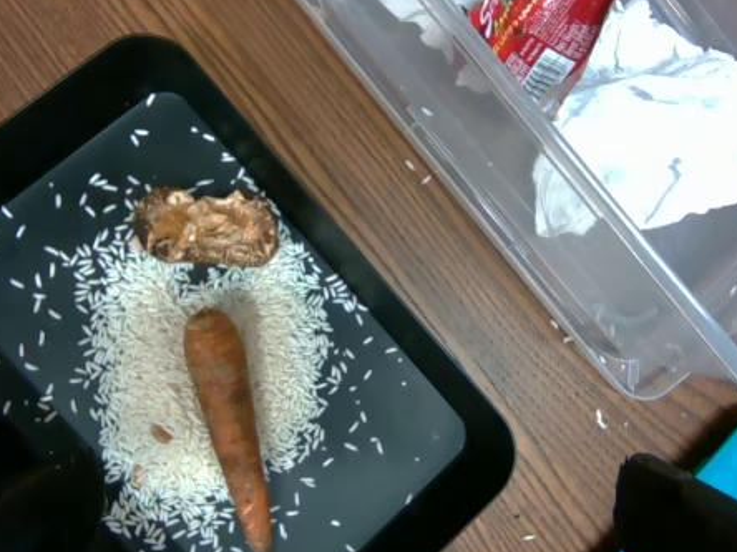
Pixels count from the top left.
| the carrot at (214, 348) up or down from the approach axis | down |
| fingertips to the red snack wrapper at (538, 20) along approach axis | 0.243 m |
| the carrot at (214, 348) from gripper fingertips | 0.160 m |
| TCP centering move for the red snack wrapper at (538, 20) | right 0.092 m, up 0.074 m |
